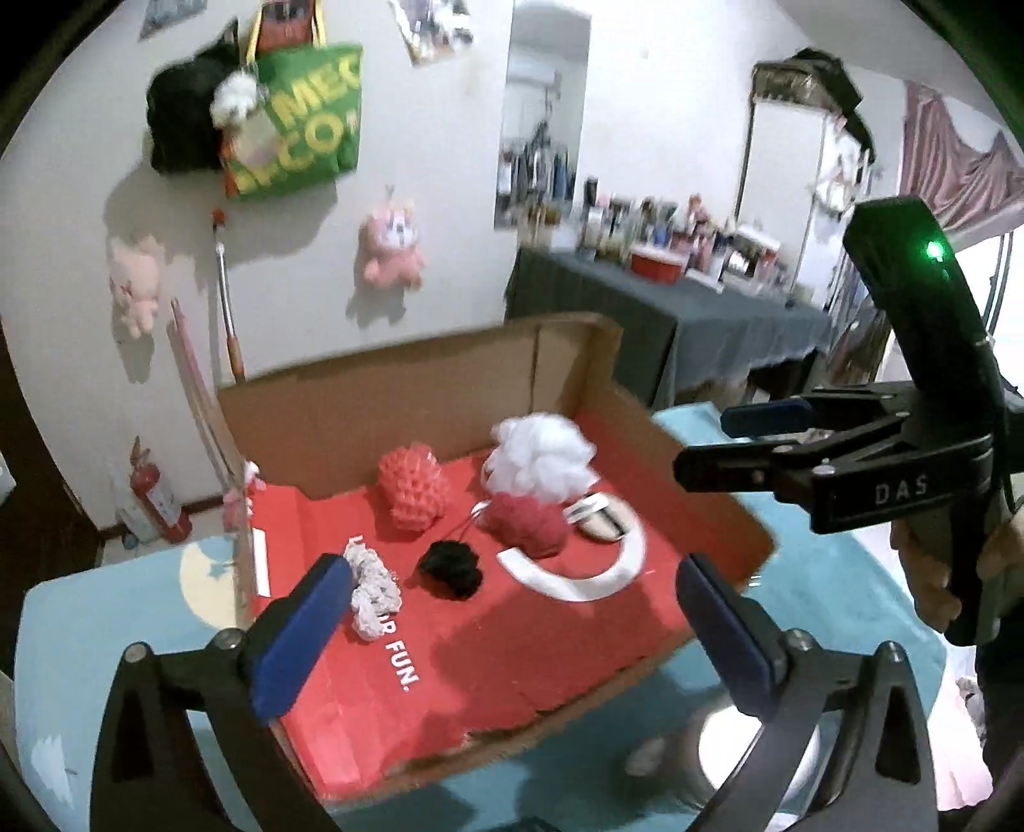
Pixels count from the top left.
The way the cardboard box near 318,425 must go, vertically in the frame, to land at the black pompom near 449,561 is down.
With the camera unmoved, the horizontal direction the cardboard box near 318,425 must move in to be centred is right.
